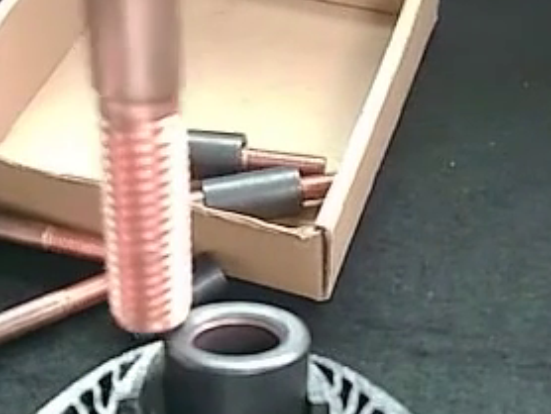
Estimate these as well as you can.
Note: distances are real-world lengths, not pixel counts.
**Give me the direct distance from point (x=405, y=60) to point (x=462, y=28).**
around 2.6 inches

**Depth to point (x=337, y=98), please.**
around 15.5 inches

**depth of point (x=371, y=117)**
around 13.2 inches

**Which one's nearer, point (x=286, y=375) or point (x=429, y=40)?**
point (x=286, y=375)

**Does point (x=462, y=28) fall at a range of less than 20 inches from the camera? Yes or no?**
yes

**How much is the distance from point (x=286, y=375) to point (x=429, y=40)?**
around 12.8 inches

**Quick one: point (x=304, y=385) or point (x=405, y=60), which is farther out from the camera?**
point (x=405, y=60)

**Estimate the distance that separates point (x=371, y=117) and point (x=304, y=385).**
around 8.8 inches

